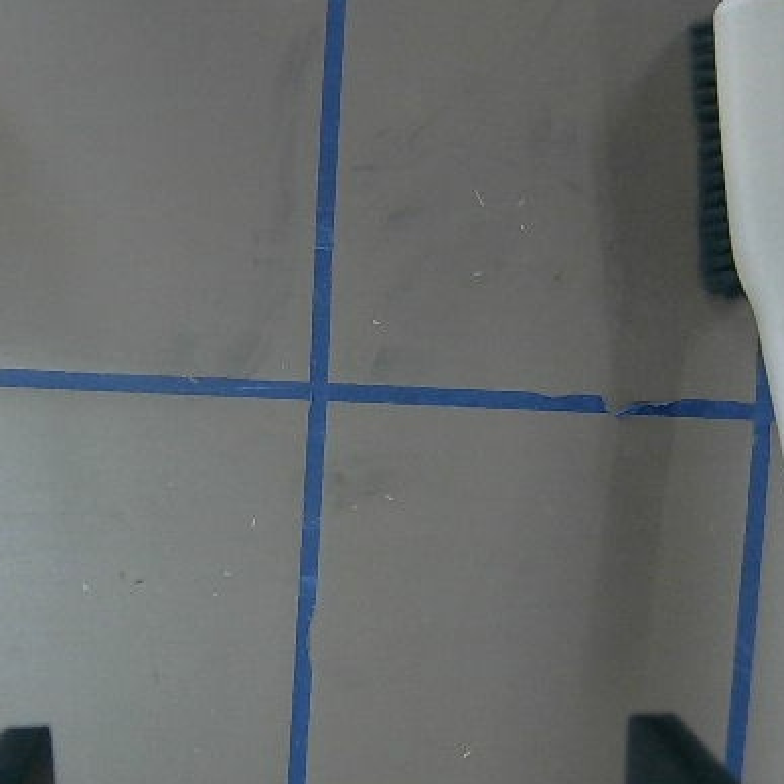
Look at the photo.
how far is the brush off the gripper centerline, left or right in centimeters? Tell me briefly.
That's 21 cm to the right.
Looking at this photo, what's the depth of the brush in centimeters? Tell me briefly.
I'd estimate 44 cm.
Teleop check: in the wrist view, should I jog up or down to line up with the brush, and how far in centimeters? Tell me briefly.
Estimate: 19 cm up.
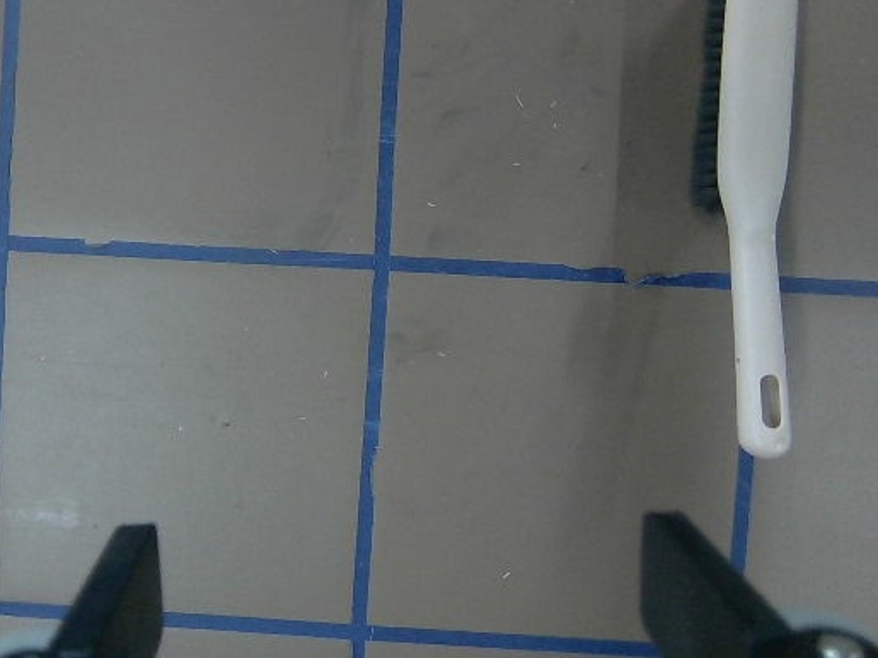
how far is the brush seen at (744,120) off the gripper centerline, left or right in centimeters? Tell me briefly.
That's 21 cm to the right.
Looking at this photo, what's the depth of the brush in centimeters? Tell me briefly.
I'd estimate 44 cm.
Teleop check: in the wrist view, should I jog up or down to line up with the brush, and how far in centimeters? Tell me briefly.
Estimate: 10 cm up.
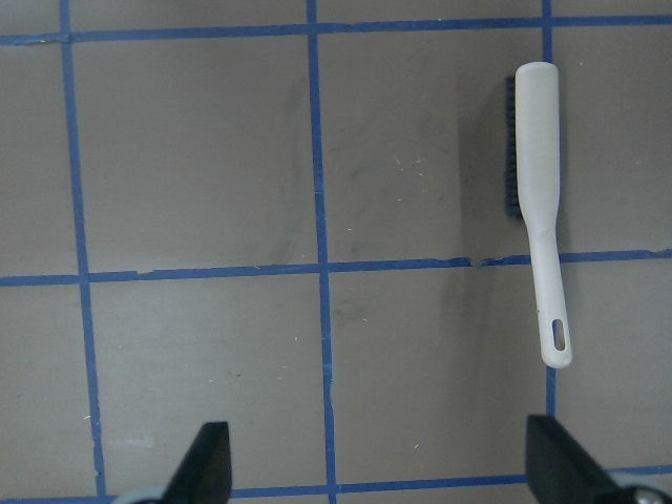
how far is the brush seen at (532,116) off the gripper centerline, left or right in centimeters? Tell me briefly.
That's 16 cm to the right.
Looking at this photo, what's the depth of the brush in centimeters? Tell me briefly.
I'd estimate 44 cm.
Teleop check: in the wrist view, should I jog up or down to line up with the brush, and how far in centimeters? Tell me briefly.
Estimate: 15 cm up.
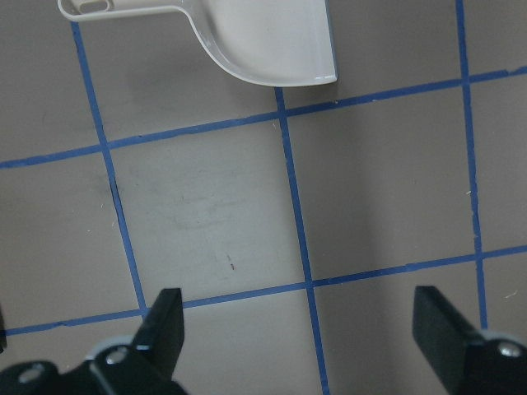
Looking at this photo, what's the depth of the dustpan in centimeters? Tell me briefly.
I'd estimate 48 cm.
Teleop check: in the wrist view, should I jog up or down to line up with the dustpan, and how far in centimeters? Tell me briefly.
Estimate: 16 cm up.
